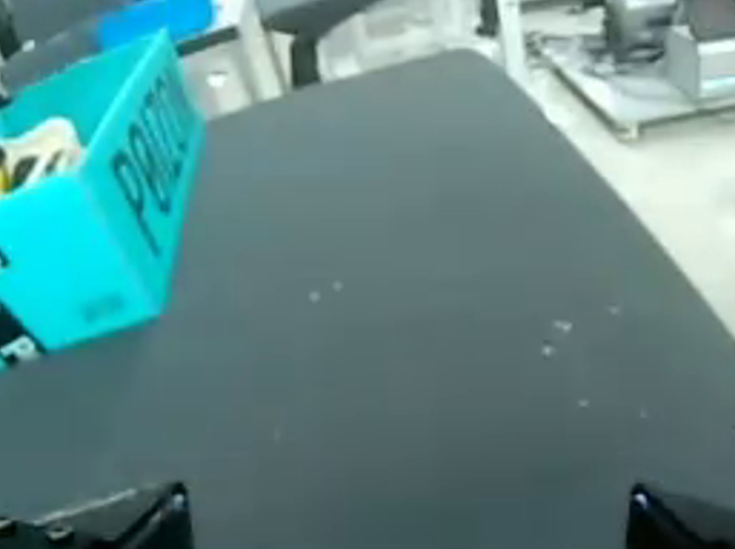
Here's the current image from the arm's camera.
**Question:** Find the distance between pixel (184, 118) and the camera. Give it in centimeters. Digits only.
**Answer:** 70.8

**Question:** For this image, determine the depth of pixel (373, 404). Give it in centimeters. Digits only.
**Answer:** 38.5

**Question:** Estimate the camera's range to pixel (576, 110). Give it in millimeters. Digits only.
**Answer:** 2074

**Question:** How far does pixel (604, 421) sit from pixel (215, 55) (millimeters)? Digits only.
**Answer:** 1354

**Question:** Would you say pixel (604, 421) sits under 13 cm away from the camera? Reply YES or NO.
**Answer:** NO

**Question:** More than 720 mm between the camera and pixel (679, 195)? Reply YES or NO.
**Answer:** YES

